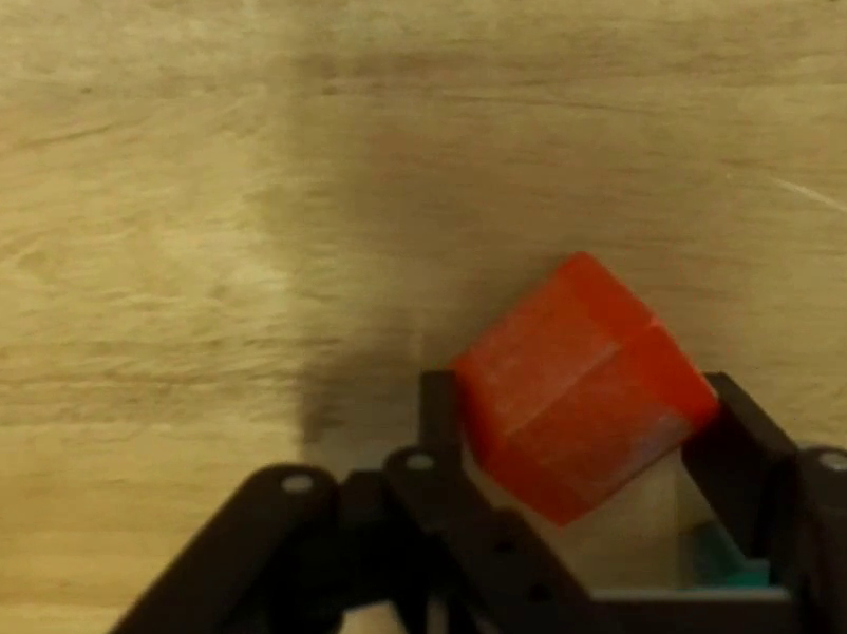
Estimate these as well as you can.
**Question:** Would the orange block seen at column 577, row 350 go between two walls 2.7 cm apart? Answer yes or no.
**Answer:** no

